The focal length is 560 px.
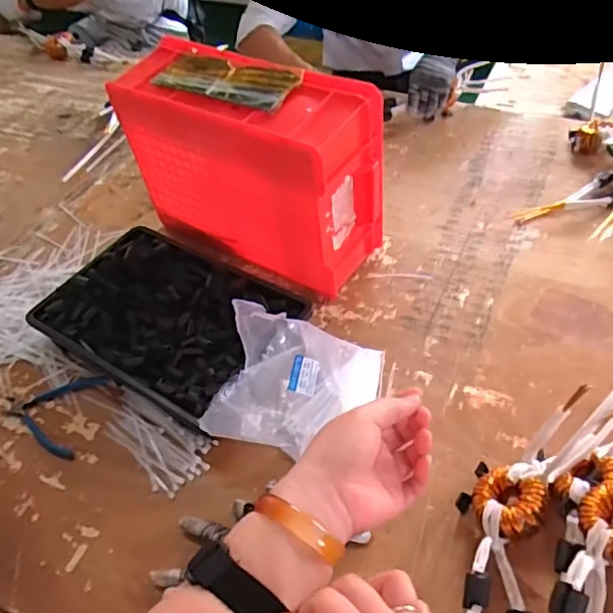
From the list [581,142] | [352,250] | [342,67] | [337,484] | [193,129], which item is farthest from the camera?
[342,67]

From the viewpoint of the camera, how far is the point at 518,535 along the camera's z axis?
597 mm

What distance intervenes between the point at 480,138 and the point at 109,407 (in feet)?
2.927

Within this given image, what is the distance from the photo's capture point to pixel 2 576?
2.180ft

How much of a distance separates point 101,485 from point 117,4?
1470 millimetres

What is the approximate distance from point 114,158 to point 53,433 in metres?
0.665

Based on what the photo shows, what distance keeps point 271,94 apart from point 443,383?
1.511 feet

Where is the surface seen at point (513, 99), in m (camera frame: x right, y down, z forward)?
(0.489, -0.489, 1.333)

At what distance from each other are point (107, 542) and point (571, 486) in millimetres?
542

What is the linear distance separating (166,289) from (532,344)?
556 mm

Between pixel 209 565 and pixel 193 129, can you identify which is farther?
pixel 193 129

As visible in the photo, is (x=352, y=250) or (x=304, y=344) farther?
(x=352, y=250)

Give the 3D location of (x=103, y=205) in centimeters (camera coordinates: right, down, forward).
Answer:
(-40.0, -19.9, 110.7)

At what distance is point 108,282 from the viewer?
87.9cm

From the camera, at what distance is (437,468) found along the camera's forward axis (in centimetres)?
69.5

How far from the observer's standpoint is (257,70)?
80.4 cm

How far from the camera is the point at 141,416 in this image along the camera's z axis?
779 millimetres

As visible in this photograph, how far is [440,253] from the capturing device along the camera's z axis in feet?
3.123

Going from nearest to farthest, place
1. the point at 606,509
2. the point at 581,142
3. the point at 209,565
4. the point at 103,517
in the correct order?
1. the point at 209,565
2. the point at 606,509
3. the point at 103,517
4. the point at 581,142

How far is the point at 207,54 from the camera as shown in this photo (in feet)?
2.789

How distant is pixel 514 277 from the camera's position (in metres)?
0.899

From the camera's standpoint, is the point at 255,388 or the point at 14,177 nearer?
the point at 255,388

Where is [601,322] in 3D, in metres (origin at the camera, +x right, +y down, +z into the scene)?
(0.433, 0.023, 0.826)
